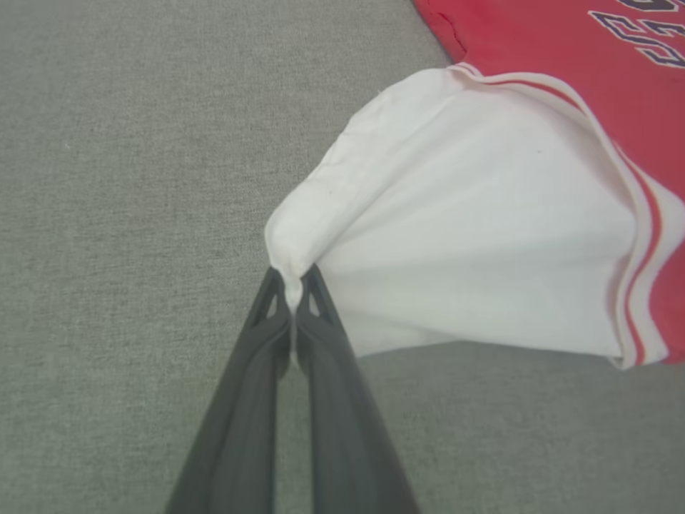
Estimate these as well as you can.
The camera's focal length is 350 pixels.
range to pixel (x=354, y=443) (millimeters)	59
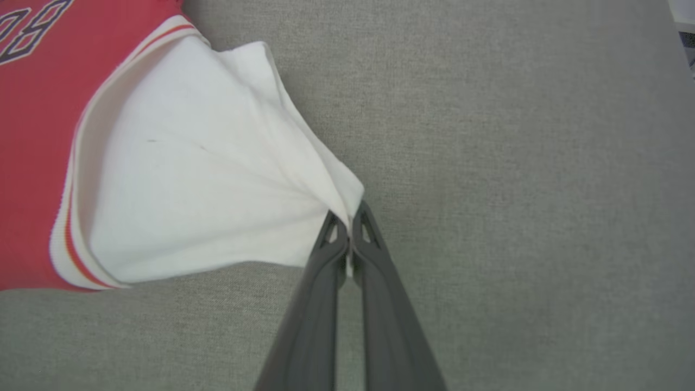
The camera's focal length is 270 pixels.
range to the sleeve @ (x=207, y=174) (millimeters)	130
